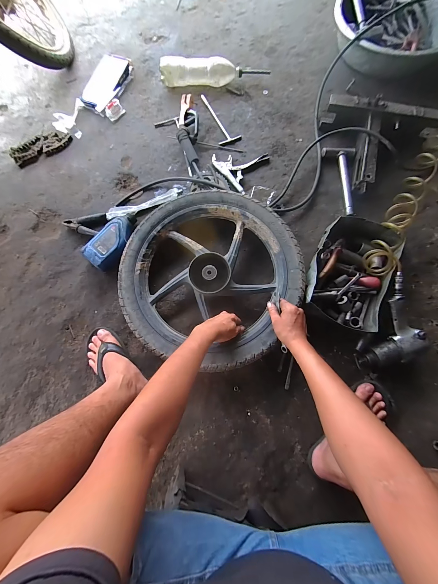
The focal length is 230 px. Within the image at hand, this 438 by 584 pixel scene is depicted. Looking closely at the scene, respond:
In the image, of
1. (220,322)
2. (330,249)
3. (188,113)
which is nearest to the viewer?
(220,322)

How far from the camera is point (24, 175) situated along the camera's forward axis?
0.884m

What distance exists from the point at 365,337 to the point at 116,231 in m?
0.831

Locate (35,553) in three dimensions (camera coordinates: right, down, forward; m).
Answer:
(-0.155, 0.220, 0.191)

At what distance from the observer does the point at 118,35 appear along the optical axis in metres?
1.065

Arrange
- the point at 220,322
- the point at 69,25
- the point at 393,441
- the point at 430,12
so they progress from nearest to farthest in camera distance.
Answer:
the point at 393,441, the point at 220,322, the point at 430,12, the point at 69,25

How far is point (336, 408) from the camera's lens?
1.272ft

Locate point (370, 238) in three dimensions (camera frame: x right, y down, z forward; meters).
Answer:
(0.468, -0.165, 0.701)

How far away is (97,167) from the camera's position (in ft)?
2.945

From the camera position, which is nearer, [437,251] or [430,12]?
[437,251]

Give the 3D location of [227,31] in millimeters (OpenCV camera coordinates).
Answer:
(39, -1193, 1039)

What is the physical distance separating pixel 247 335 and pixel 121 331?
407 mm

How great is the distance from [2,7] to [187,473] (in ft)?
5.560

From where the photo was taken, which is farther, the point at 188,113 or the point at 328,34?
the point at 328,34

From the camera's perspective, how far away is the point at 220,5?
1.072 metres

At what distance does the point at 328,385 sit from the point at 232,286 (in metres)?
0.368

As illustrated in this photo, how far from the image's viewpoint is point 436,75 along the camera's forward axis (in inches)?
33.51

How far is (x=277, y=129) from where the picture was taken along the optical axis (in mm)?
891

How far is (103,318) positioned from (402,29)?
1.654 metres

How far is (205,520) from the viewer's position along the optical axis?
369mm

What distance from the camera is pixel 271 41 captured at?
997 millimetres

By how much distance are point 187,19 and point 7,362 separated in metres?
1.635
